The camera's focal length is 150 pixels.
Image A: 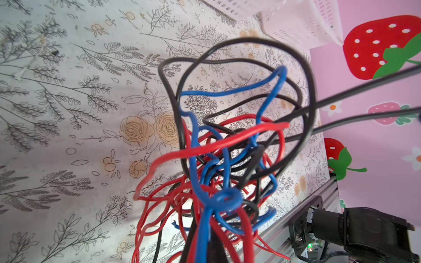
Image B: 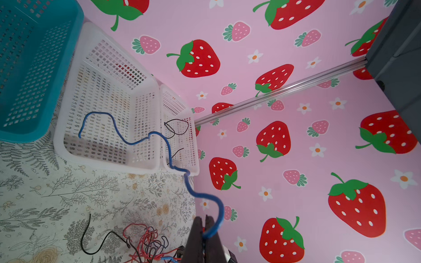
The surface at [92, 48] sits 16.5 in from the camera.
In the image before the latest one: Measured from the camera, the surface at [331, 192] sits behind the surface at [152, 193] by 14.9 in.
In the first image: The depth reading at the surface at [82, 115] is 5.1 in.
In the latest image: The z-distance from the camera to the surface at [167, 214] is 23.0 in.
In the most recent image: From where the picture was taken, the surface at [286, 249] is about 25.0 in away.
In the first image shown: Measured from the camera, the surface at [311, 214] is 14.3 in away.
